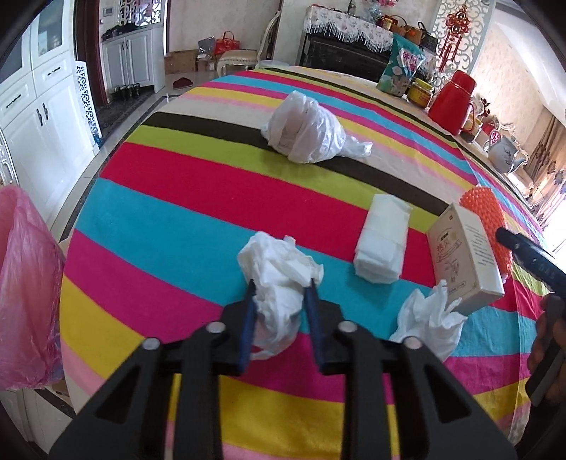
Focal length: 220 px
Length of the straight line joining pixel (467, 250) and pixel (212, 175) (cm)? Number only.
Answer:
24.5
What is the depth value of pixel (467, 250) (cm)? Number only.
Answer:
13.6
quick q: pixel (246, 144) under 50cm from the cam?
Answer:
yes
